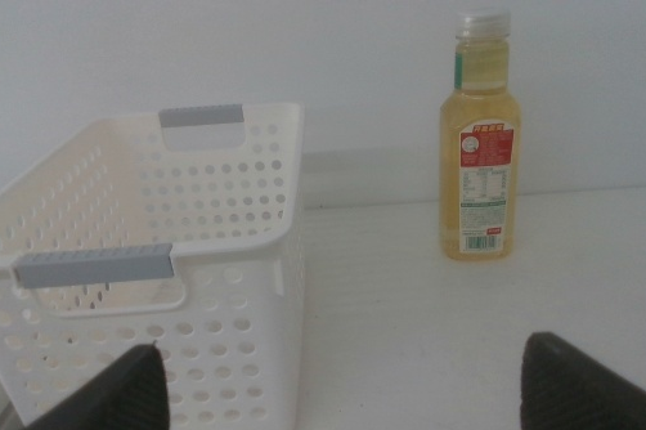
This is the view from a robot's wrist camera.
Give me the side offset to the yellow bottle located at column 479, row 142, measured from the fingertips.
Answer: Right 0.114 meters
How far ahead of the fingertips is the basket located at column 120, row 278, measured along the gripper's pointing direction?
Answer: 0.150 meters
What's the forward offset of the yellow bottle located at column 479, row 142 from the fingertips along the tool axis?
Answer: 0.338 meters
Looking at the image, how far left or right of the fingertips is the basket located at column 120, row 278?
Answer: Left 0.101 meters
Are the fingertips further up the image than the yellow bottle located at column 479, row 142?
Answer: No
